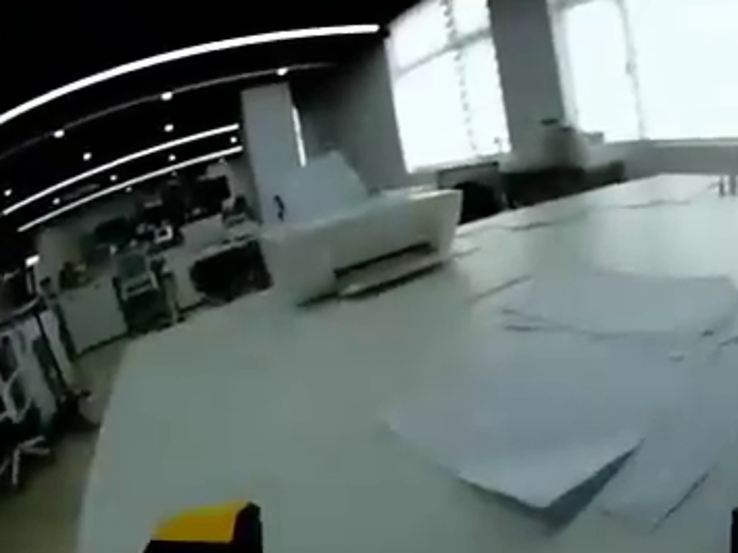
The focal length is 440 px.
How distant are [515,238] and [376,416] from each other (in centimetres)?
72.9

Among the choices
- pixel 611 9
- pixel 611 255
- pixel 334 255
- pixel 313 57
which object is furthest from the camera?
pixel 313 57

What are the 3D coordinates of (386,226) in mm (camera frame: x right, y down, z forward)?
(36, -107, 942)

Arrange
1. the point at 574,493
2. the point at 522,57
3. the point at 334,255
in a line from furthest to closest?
the point at 522,57, the point at 334,255, the point at 574,493

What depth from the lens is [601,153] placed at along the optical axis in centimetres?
240.7

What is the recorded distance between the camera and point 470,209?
8.661 ft

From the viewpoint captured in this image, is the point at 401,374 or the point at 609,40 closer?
the point at 401,374

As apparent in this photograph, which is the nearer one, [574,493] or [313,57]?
[574,493]

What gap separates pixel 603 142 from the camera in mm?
2402

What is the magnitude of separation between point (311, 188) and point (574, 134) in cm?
187.3

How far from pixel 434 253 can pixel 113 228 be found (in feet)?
17.611

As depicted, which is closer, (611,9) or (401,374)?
(401,374)

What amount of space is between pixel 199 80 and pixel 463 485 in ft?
17.970

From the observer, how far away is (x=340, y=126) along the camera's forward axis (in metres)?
6.087

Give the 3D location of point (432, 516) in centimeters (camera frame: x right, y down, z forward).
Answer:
(3.6, 16.2, 26.5)

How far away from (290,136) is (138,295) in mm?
2876

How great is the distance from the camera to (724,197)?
1025mm

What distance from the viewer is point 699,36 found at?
1.739 metres

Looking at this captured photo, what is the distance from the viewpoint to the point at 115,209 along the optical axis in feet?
16.619

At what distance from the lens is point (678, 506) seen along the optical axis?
19.2cm

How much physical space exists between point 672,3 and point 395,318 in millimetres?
2680

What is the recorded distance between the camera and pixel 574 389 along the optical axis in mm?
358

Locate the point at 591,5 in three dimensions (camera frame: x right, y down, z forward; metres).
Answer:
(1.374, -1.934, 2.342)
